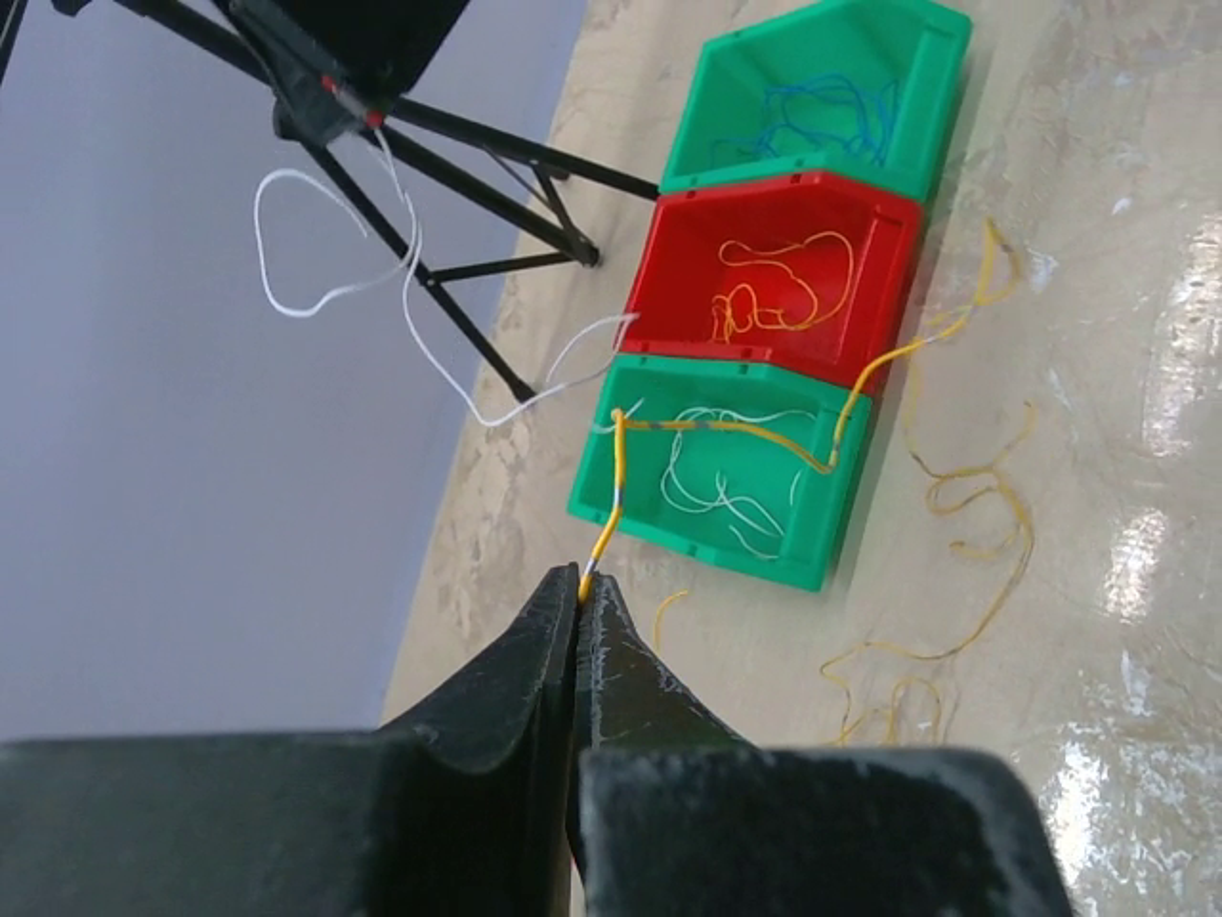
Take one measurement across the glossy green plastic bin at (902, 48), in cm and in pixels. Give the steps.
Real span ≈ 18.5 cm
Edge pixels: (689, 92), (954, 102)
Span in pixels = √((954 - 689)² + (102 - 92)²) = 265 px
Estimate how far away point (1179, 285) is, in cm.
36.2
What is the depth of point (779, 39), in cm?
50.6
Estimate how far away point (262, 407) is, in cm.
71.9
